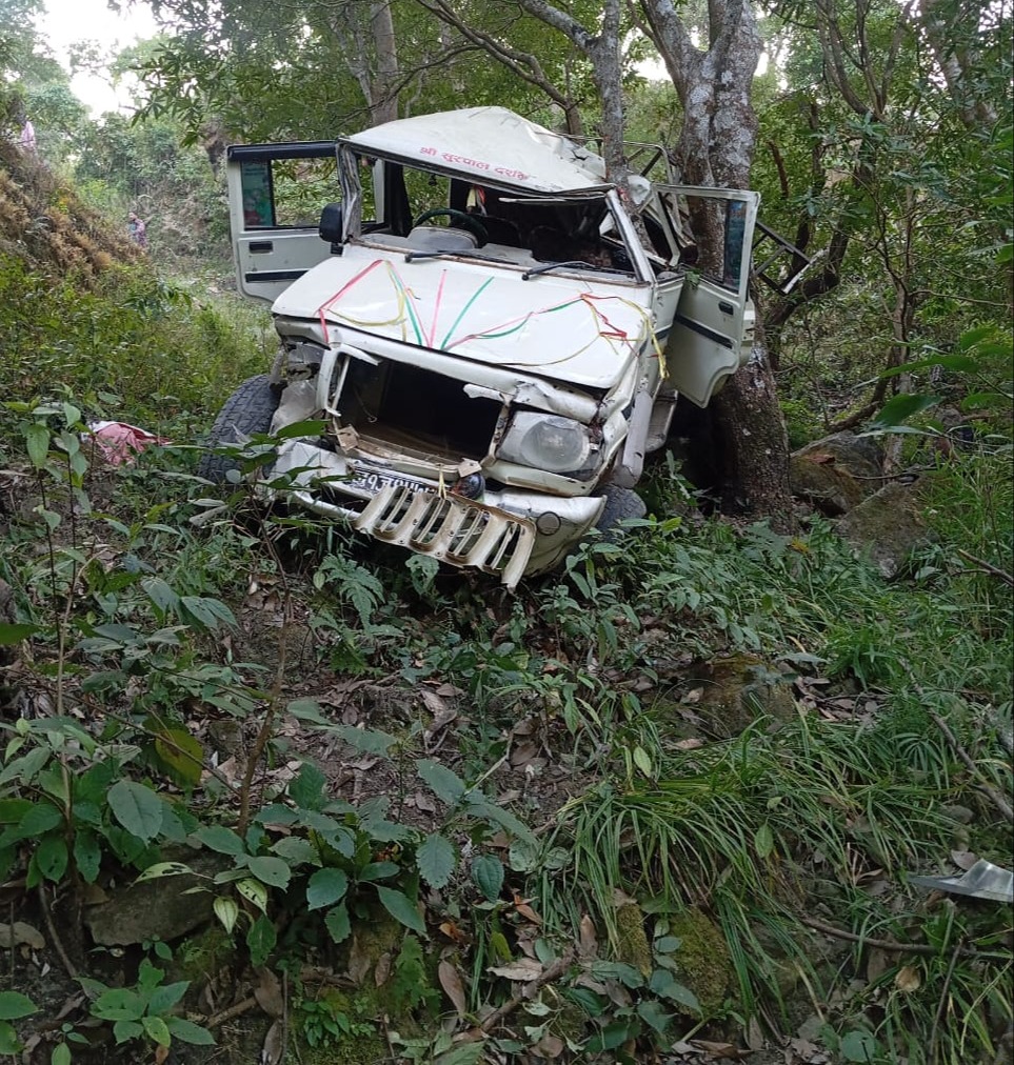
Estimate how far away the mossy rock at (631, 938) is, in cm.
257.8
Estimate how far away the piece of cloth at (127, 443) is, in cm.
473.8
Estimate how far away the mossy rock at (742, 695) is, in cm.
341.8
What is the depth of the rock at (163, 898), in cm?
233.8
